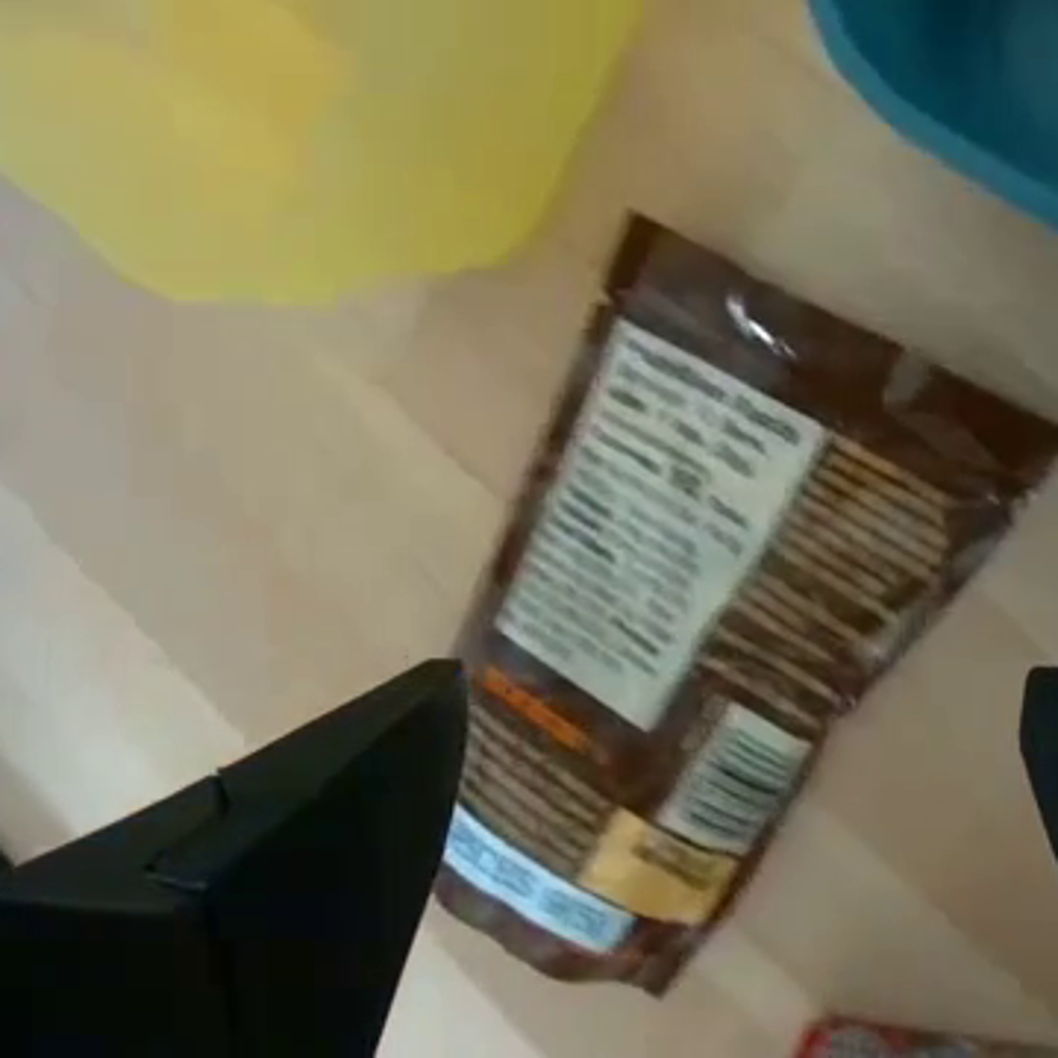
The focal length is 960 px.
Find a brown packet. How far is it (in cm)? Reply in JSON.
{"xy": [715, 615], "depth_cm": 16.8}
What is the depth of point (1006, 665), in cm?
15.5
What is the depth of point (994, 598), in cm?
15.3
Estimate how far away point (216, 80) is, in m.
0.193
